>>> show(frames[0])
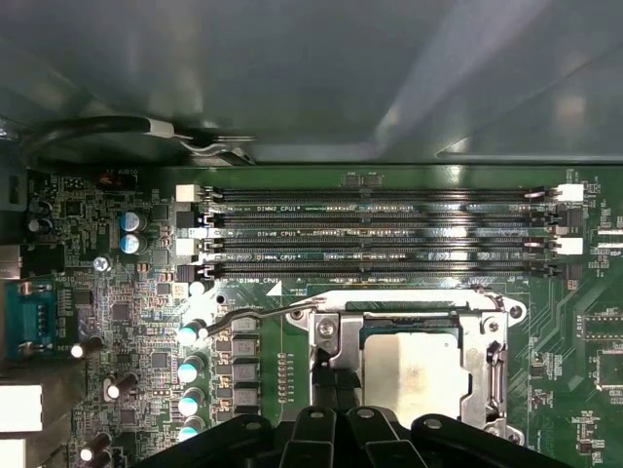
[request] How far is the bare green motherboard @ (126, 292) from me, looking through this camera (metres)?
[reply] 0.165m
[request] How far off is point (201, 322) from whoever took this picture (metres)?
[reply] 0.165m
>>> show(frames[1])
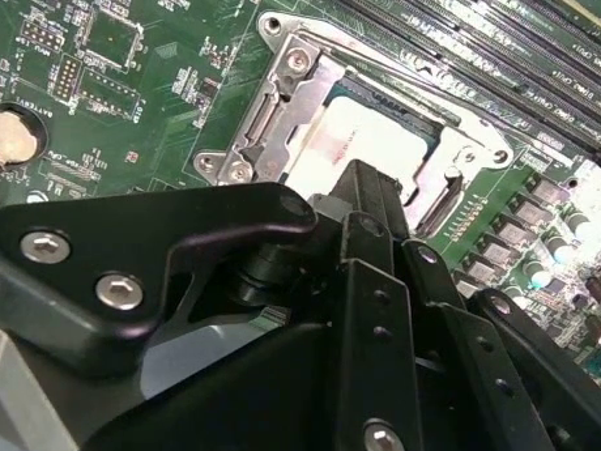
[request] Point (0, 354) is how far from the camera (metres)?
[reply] 0.073m
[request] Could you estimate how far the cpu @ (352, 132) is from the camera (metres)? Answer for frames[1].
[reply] 0.180m
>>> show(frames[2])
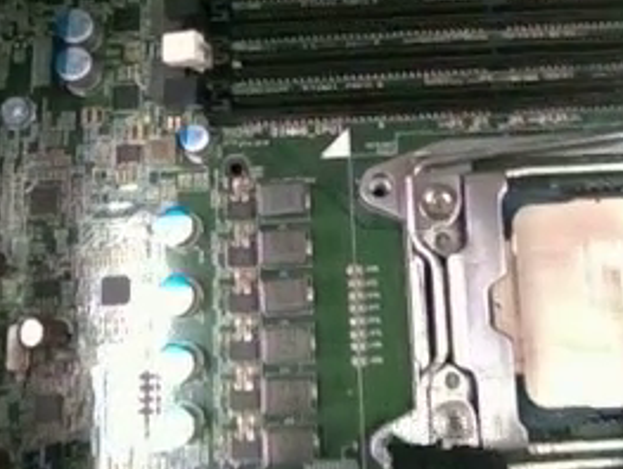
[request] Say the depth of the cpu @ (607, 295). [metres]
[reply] 0.199m
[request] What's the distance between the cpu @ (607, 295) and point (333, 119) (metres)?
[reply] 0.073m
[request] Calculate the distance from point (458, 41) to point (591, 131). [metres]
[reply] 0.037m
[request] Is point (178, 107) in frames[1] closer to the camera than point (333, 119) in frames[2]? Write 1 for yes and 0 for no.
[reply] 1
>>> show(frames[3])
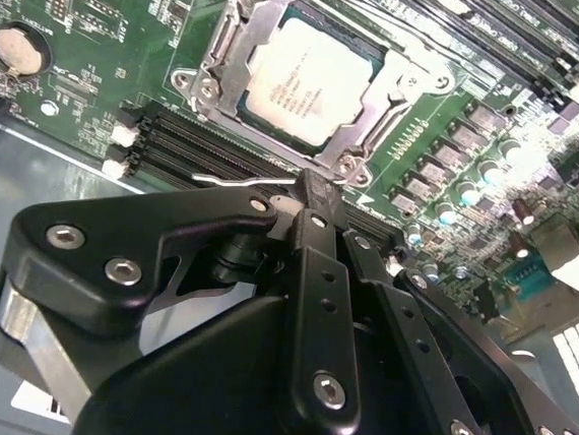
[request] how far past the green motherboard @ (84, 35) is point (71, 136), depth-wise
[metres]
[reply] 0.033m
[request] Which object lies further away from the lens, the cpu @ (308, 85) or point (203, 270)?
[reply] the cpu @ (308, 85)
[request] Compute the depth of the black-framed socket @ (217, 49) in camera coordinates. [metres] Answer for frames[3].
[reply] 0.159m
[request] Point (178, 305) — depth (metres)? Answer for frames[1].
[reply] 0.096m
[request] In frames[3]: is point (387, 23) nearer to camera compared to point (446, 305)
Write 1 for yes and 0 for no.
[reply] 0
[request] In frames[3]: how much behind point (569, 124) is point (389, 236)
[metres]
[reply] 0.045m
